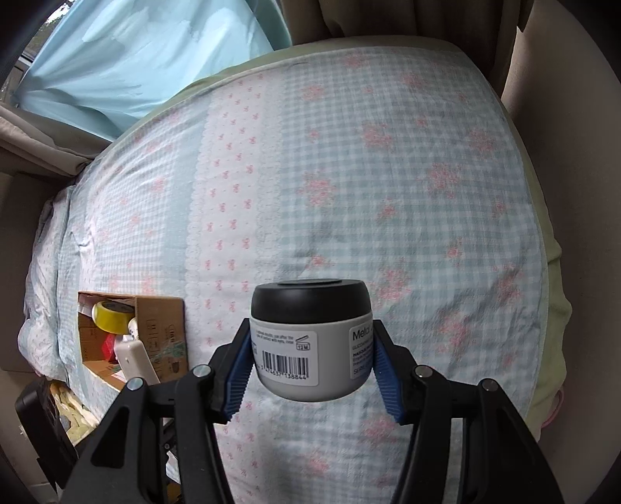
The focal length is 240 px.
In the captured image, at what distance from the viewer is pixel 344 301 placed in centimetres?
8.4

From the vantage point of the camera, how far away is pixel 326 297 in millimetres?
82

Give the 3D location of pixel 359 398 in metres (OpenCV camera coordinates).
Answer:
(0.061, 0.167, 0.257)

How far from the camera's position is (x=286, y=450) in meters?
0.270

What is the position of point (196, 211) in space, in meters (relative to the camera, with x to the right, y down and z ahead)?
(-0.196, -0.091, 0.371)

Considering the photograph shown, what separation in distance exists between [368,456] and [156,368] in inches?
12.91

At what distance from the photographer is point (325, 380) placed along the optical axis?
3.09 inches

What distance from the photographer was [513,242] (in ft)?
0.723

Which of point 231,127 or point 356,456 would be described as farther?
point 231,127

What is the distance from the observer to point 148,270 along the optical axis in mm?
394

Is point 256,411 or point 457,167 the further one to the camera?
point 256,411

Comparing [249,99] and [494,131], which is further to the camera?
[249,99]

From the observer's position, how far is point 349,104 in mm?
317

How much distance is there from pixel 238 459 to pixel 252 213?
0.409 m

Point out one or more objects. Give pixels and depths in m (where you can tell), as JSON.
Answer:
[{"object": "light blue curtain", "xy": [155, 58]}, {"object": "black lid", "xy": [311, 302], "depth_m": 0.080}, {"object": "beige wall", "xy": [574, 154]}]

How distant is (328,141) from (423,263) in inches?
8.55

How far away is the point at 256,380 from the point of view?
0.302m

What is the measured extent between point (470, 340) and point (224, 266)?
348 mm
